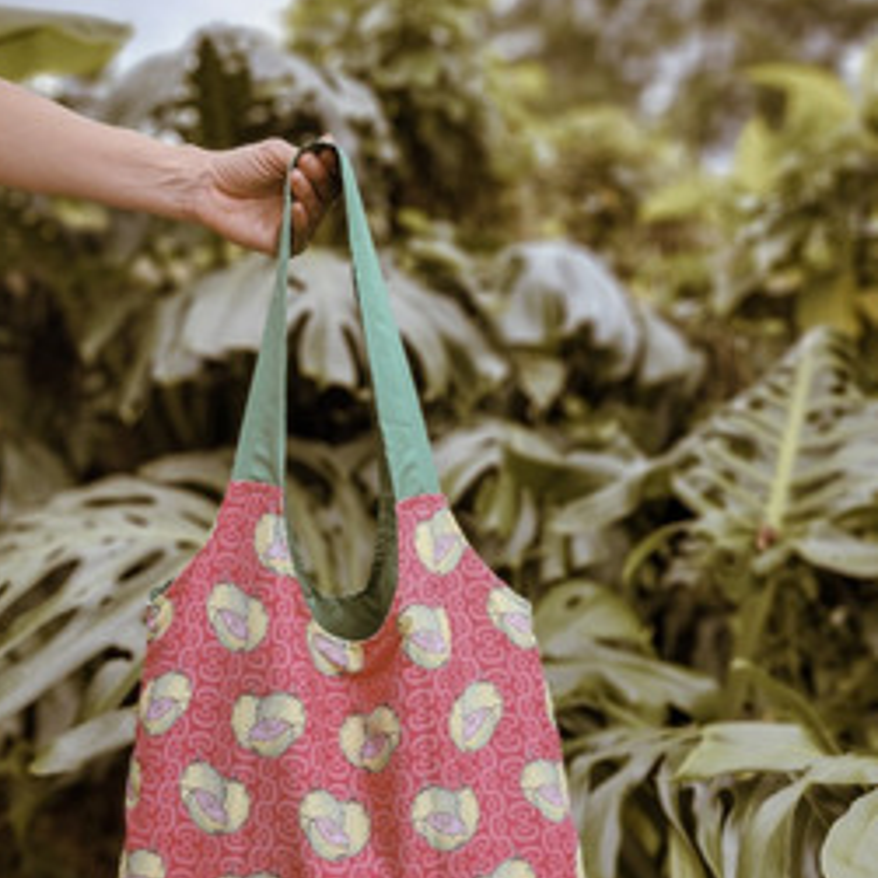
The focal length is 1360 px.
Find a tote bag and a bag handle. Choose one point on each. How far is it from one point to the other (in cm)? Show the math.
Tote bag: pixel (348, 753), depth ≈ 98.6 cm
Bag handle: pixel (379, 351), depth ≈ 98.7 cm
Gap across the image ≈ 29.2 cm
Depth gap = 98.7 - 98.6 = 0.1 cm
Straight-line distance = sqrt(gap across the image^2 + depth gap^2) = sqrt(29.2^2 + 0.1^2) = 29.2 cm
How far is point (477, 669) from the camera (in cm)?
97.7
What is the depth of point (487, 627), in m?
0.98
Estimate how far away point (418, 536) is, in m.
0.97
